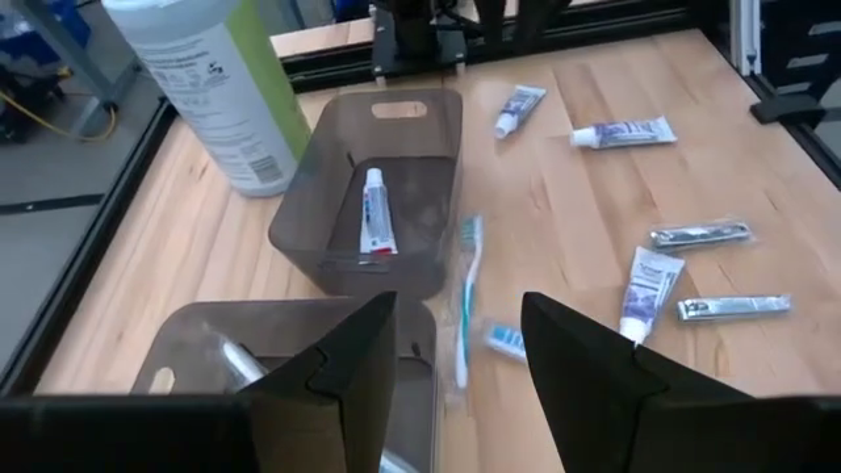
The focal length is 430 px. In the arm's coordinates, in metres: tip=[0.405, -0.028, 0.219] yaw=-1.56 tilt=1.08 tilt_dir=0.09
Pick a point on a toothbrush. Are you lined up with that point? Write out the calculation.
Toothbrush: pixel (471, 227)
Where the gripper would land if it went straight down: below the picture
Error right in the picture ≈ 0.001 m
Error up in the picture ≈ 0.212 m
Picture right, in the arm's axes = (cos(yaw), sin(yaw)) = (cos(-1.56), sin(-1.56)) = (0.011, -1.000)
Picture up, in the arm's axes = (-sin(yaw), cos(yaw)) = (1.000, 0.011)
Move = error right × picture right + error up × picture up = 0.001 × (0.011, -1.000) + 0.212 × (1.000, 0.011) = (0.212, 0.001) m
Target = tip + move = (0.405, -0.028) + (0.212, 0.001) = (0.617, -0.027) m
Length of the move = √(0.212² + 0.001²) = 0.212 m
Lined up (within 0.02 m)? 0.212 ≥ 0.02, so no
